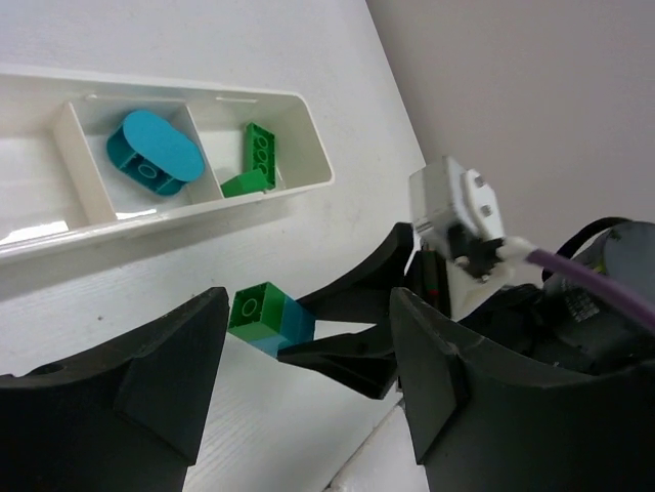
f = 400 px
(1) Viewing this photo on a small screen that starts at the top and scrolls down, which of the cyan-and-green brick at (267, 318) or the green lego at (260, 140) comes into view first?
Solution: the green lego
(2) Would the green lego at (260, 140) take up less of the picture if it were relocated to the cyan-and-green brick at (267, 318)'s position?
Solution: no
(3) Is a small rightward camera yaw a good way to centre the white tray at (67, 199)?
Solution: no
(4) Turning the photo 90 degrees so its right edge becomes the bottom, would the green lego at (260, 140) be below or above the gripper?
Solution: above
